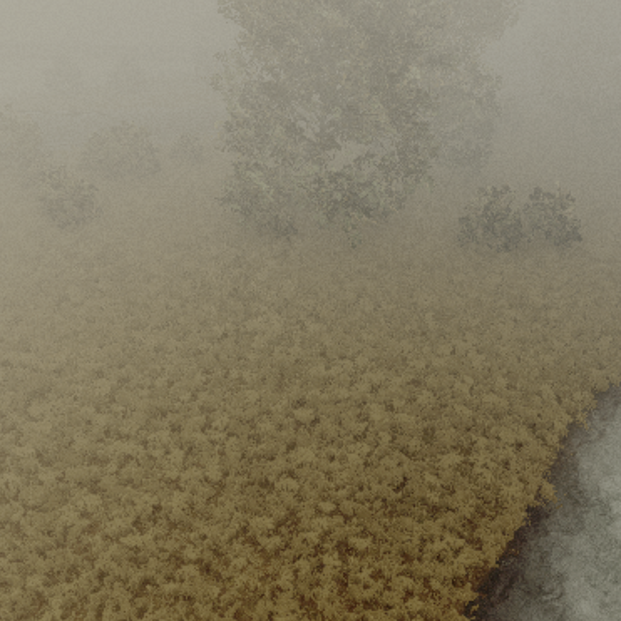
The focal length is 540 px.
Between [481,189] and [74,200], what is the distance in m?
21.7

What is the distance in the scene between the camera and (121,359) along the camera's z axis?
20.8m

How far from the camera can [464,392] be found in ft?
62.8

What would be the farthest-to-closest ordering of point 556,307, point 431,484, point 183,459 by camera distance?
point 556,307 > point 183,459 > point 431,484

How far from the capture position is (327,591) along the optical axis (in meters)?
12.8

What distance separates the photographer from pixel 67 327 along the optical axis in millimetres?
22074

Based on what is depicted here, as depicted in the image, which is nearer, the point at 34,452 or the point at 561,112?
the point at 34,452

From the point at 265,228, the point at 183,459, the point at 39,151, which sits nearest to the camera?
the point at 183,459

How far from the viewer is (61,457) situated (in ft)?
53.5

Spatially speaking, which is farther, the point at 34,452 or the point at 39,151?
the point at 39,151

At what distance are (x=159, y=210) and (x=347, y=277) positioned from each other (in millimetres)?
12807

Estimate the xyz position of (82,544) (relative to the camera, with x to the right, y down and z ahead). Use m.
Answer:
(-5.87, 6.18, 14.26)

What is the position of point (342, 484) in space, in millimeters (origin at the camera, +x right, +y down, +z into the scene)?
(999, 5305, 15740)

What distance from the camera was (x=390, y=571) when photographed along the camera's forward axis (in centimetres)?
1318

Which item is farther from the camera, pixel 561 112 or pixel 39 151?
pixel 561 112

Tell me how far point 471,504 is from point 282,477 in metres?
5.71

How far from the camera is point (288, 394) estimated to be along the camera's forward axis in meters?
18.9

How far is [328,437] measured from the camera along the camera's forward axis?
56.7ft

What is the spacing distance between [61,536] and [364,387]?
401 inches

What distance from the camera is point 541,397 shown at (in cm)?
1944

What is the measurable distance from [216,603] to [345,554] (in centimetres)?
348
